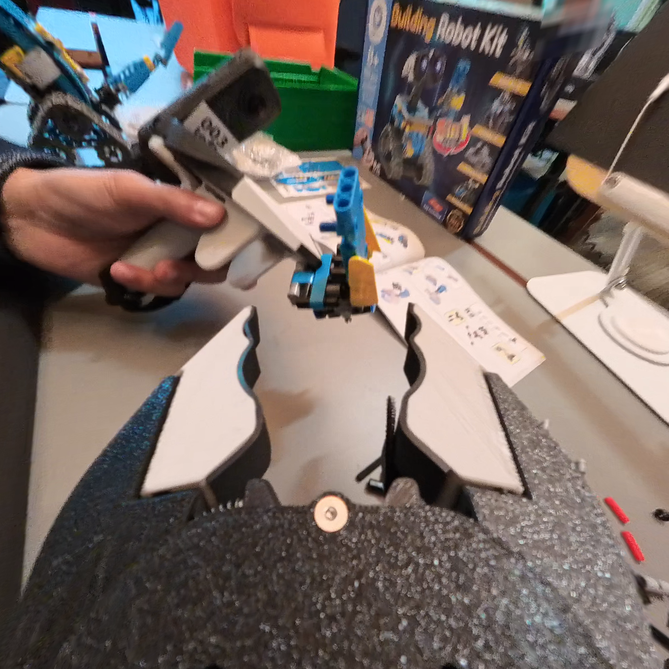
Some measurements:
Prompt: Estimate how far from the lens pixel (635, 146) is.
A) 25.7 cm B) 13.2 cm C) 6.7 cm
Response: A) 25.7 cm

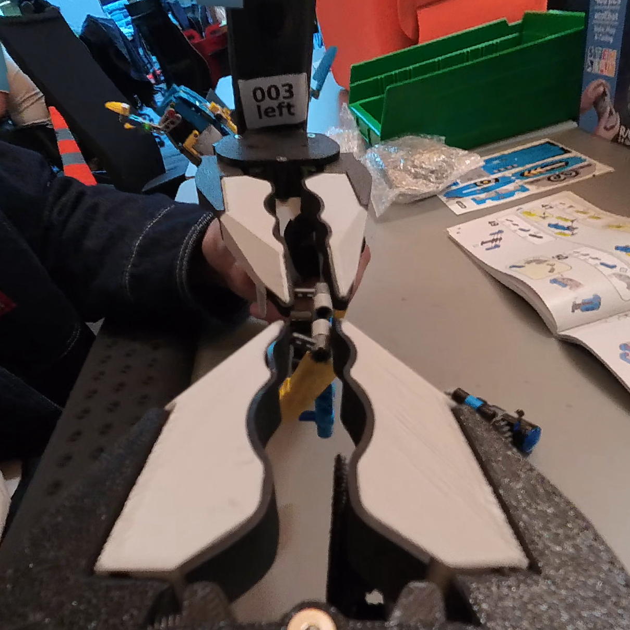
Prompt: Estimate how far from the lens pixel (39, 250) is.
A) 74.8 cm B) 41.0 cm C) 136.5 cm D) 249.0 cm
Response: B) 41.0 cm

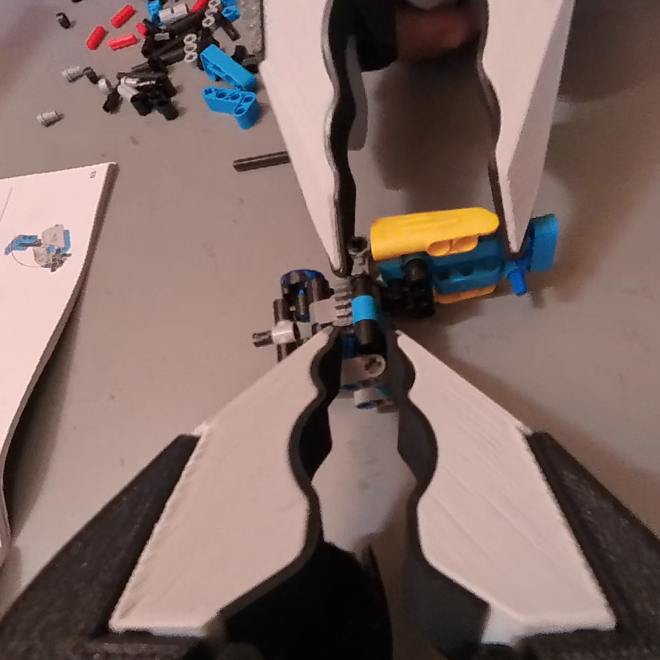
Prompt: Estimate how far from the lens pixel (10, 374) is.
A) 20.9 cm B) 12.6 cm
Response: A) 20.9 cm

